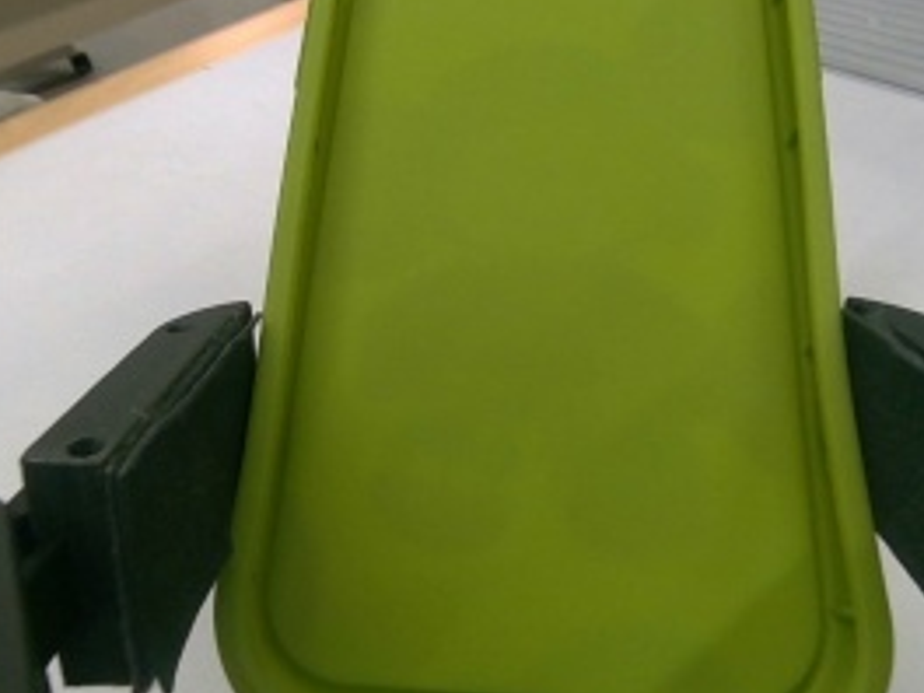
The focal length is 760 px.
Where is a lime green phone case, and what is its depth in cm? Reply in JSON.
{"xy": [558, 537], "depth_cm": 8.7}
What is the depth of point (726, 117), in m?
0.101
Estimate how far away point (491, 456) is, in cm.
8.9
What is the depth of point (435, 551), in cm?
8.7
